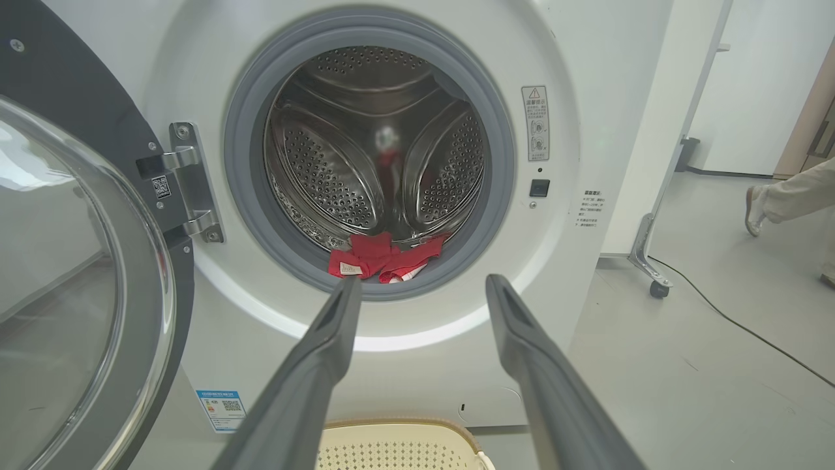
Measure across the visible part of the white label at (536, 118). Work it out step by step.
Real span ≈ 7.5 cm
Opposite edges: (533, 86), (540, 160)
Span in pixels = √((540 − 533)² + (160 − 86)²) = 74 px
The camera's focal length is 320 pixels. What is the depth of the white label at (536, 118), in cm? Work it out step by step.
Distance = focal length × real span / span in pixels = 320 × 7.5 / 74 = 32.4 cm
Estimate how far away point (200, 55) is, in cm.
28.6
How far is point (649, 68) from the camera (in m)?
0.30
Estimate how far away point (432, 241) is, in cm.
41.1
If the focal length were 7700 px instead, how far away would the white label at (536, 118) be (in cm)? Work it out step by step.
Distance = focal length × real span / span in pixels = 7700 × 7.5 / 74 = 780.4 cm
